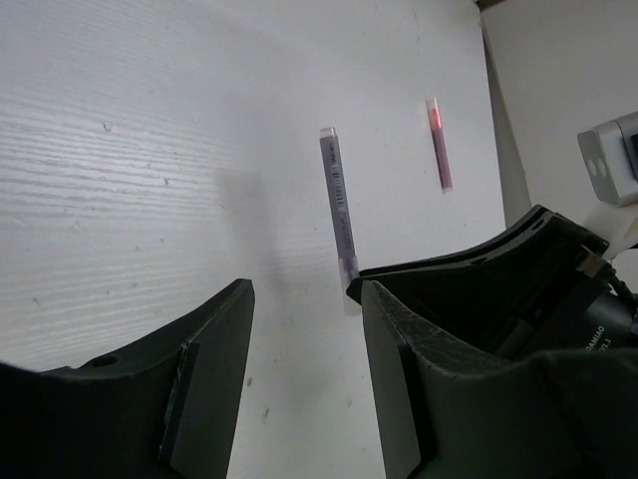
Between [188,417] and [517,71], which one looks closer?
[188,417]

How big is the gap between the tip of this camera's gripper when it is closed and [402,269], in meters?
0.108

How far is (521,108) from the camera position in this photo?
716 mm

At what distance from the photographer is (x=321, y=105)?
33.7 cm

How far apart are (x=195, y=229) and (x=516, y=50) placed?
73.4 cm

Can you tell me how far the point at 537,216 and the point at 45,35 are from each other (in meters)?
0.271

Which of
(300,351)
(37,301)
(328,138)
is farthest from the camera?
(300,351)

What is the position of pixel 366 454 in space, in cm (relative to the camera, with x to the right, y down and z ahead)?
(3.9, 18.2, 33.8)

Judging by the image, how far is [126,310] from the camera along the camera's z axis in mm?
205

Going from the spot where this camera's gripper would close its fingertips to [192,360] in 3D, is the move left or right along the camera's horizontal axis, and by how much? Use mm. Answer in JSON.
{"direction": "left", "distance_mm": 22}

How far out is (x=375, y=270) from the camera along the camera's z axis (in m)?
0.251

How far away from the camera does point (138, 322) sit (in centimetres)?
20.9

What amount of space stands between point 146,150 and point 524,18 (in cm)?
76.4

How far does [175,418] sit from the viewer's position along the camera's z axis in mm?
73

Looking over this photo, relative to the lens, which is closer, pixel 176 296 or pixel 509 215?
pixel 176 296

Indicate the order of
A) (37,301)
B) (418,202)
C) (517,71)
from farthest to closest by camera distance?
(517,71) → (418,202) → (37,301)

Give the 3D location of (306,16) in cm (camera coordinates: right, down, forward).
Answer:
(-1.3, -19.6, 33.3)

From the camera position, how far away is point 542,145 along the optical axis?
701mm

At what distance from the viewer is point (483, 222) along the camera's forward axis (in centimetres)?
60.1

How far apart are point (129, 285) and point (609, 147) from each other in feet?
0.812

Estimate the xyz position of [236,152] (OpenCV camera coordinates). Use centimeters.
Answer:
(-5.8, -6.3, 26.6)

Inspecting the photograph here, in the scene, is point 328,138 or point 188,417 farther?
point 328,138

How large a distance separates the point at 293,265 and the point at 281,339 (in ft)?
0.180

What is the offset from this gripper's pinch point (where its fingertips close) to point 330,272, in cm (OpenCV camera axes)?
(1.3, 0.7, 17.7)

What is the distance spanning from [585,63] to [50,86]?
78.6cm

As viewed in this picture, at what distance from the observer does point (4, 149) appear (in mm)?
173

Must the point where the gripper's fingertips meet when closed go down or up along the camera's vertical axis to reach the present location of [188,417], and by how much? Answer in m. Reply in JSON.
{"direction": "down", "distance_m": 0.019}
